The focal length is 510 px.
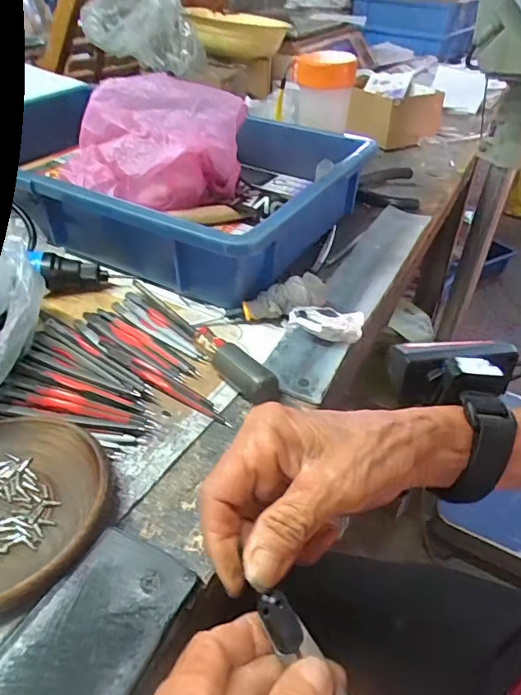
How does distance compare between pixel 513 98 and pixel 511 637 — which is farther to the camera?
pixel 513 98

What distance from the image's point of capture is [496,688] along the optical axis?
29.6 cm

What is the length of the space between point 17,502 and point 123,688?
117mm

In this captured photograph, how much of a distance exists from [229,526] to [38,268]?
0.311 meters

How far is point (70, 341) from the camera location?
0.377 metres

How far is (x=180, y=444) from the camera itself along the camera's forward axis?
0.322m

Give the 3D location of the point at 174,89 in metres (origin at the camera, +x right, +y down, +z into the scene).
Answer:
(-0.088, -0.266, 0.526)

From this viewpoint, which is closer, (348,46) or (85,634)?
(85,634)

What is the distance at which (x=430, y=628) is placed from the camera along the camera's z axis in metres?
0.340

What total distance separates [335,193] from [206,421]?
284 mm

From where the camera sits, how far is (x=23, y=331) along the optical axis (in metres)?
0.355

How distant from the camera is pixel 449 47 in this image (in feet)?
4.403

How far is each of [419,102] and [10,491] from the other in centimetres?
74.0

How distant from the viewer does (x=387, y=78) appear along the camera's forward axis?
0.802 m

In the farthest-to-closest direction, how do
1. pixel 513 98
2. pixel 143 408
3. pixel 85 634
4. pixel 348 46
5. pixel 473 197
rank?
pixel 473 197
pixel 348 46
pixel 513 98
pixel 143 408
pixel 85 634

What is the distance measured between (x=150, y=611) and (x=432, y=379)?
0.605ft

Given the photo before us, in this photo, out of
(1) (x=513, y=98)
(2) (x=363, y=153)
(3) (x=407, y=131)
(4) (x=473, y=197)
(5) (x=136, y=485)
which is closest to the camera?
(5) (x=136, y=485)

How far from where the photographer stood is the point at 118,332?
0.394 metres

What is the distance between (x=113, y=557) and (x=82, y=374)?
0.141 meters

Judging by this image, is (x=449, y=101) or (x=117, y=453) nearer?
(x=117, y=453)

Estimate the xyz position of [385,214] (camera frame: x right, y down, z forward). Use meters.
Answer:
(0.145, -0.154, 0.584)

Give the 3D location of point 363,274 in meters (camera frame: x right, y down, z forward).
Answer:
(0.099, -0.069, 0.483)

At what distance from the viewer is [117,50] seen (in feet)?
2.504
